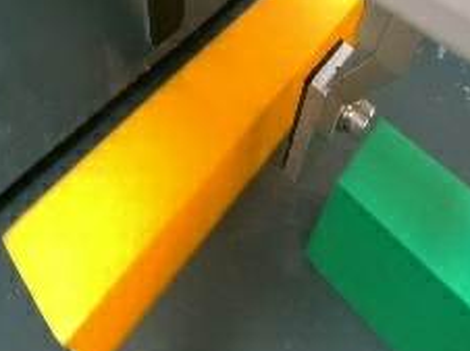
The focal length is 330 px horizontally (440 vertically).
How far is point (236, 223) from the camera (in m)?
0.15
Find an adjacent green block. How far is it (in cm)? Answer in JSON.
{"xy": [396, 235], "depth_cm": 9.7}
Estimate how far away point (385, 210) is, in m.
0.10
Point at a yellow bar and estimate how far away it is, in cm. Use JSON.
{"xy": [96, 252], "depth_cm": 10.3}
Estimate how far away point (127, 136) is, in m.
0.12
